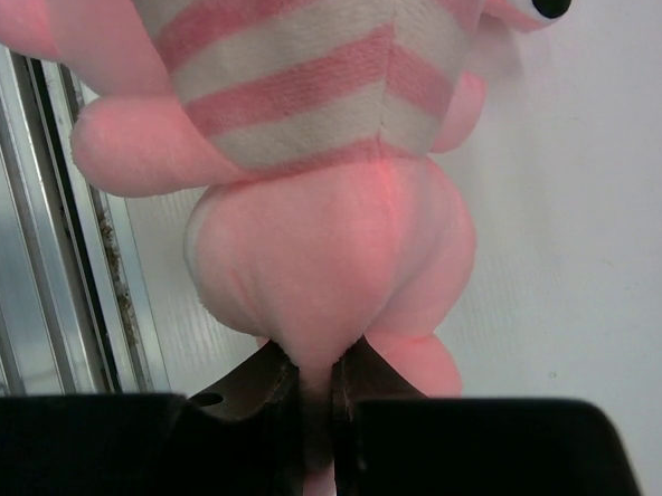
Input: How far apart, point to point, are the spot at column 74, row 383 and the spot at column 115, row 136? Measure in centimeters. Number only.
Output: 21.5
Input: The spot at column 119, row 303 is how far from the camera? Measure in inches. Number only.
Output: 10.5
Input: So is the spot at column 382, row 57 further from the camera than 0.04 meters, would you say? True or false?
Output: True.
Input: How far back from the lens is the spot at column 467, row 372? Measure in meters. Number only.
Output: 0.277
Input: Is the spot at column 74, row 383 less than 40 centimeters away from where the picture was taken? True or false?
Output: True.
